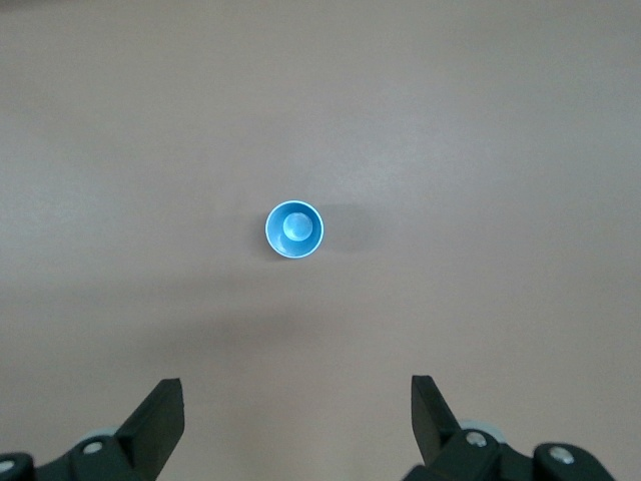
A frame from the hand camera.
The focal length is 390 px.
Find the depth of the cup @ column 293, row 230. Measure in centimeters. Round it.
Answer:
That's 63 centimeters.
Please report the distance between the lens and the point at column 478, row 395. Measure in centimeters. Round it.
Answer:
Estimated at 65 centimeters.
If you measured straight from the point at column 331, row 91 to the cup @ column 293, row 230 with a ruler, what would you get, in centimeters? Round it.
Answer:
Just about 23 centimeters.
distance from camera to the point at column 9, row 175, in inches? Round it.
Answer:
I'd estimate 25 inches.
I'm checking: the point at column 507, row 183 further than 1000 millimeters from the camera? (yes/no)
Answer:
No
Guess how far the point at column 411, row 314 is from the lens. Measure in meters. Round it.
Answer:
0.64 meters, roughly.
